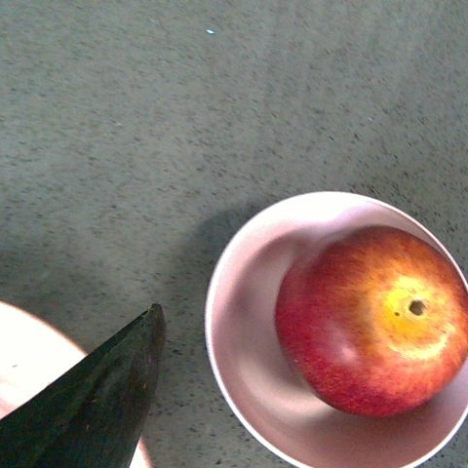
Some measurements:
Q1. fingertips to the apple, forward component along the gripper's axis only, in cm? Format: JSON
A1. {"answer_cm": 2.8}

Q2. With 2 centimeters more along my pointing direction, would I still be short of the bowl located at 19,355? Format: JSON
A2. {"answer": true}

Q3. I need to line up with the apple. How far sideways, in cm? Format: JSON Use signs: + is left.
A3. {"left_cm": -2.4}

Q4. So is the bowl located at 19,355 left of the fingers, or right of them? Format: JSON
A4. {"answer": "left"}

